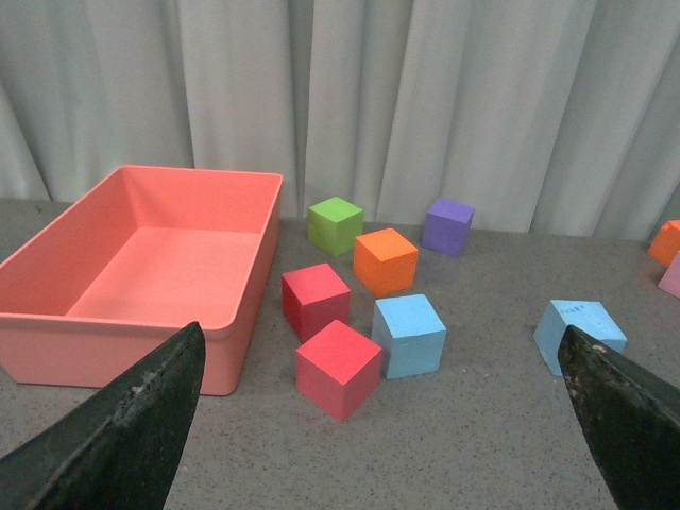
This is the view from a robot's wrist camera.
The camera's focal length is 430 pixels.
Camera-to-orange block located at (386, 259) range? That's 532 millimeters.
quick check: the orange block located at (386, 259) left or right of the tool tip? From what I can see, right.
